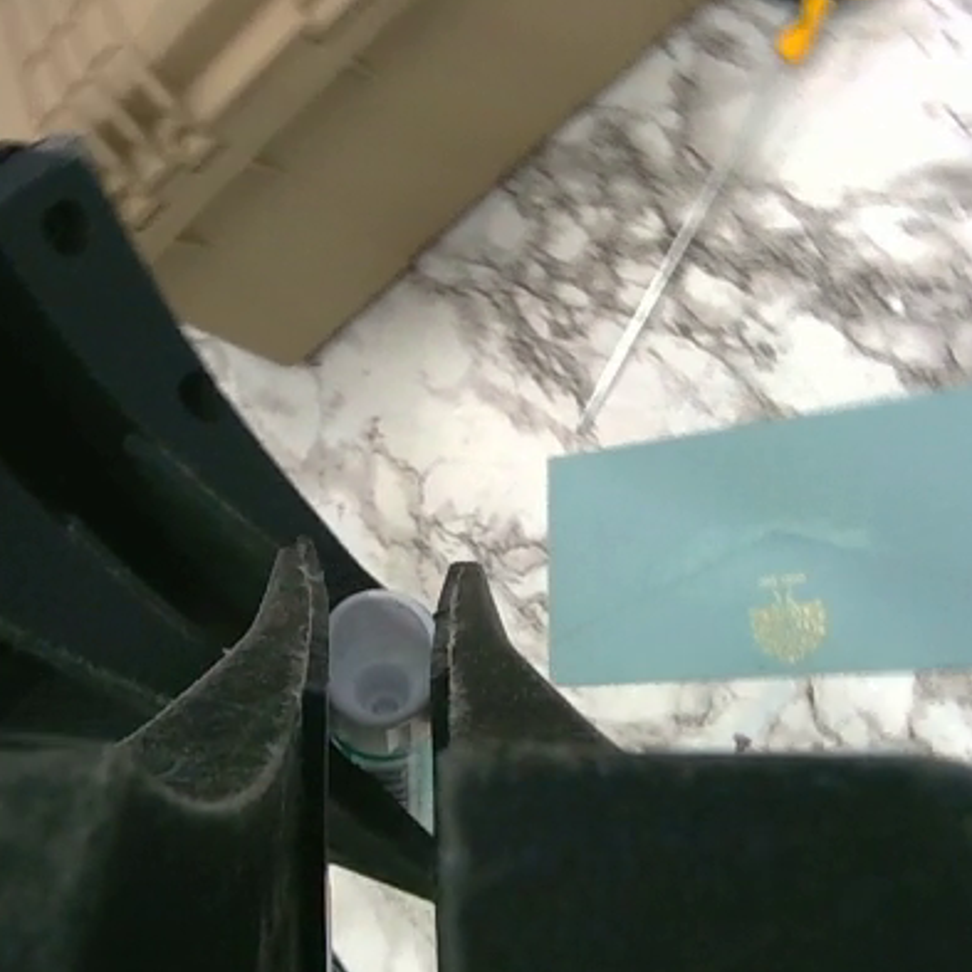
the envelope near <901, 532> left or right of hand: right
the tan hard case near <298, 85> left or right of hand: left
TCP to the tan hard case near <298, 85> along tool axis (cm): 30.8
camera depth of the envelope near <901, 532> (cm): 38.4
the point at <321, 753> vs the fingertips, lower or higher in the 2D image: lower
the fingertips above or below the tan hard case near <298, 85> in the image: below
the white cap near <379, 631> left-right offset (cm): left 0.3
